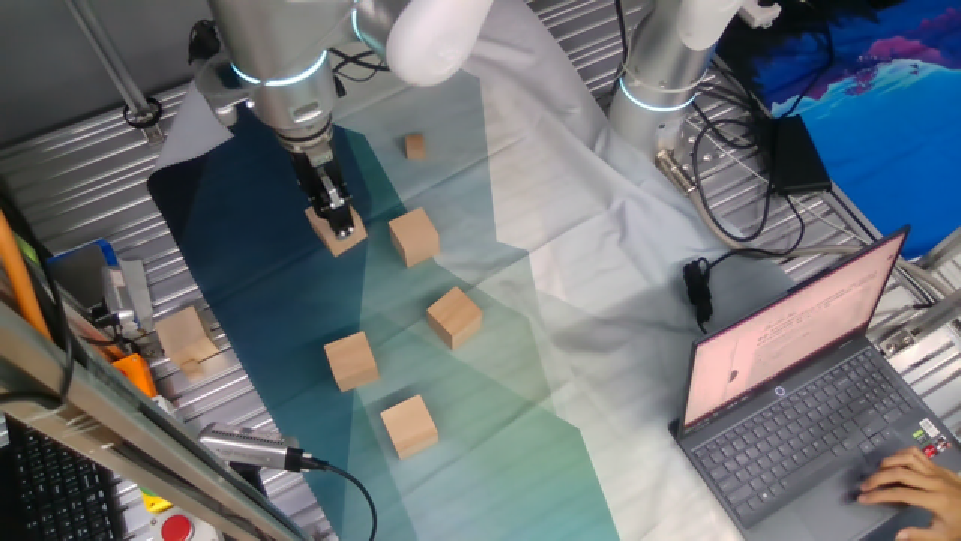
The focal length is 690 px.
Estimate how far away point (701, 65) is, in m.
1.02
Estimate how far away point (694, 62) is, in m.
1.00
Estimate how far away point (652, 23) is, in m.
0.97
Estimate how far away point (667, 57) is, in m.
0.99
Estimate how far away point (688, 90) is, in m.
1.06
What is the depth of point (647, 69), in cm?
102.2
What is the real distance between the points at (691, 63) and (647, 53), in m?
0.06
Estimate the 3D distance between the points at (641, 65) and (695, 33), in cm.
10.3
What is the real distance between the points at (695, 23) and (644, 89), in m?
0.15
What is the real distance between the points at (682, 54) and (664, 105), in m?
0.11
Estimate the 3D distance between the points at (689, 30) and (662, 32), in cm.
4.2
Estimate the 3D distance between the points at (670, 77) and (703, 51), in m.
0.06
